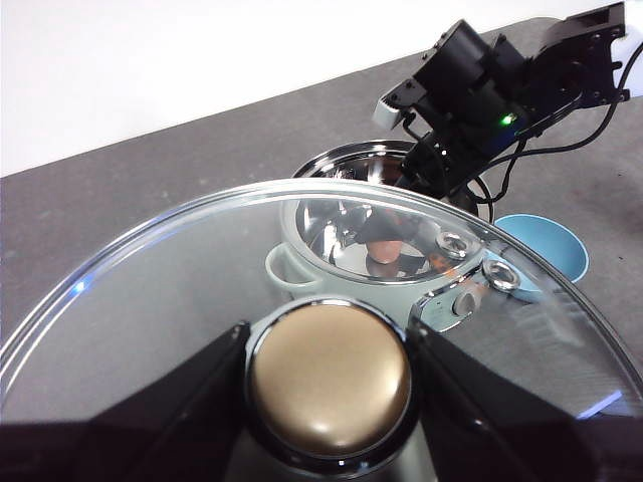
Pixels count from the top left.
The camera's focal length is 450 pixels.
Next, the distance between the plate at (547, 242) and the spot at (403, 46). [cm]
Approximately 62.5cm.
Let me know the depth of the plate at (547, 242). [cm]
Approximately 58.3cm.
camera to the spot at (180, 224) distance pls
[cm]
Approximately 19.9cm.
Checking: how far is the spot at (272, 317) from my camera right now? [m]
Approximately 0.115m.
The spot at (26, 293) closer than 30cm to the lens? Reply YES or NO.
NO.
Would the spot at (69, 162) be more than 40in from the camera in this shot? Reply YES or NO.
NO.
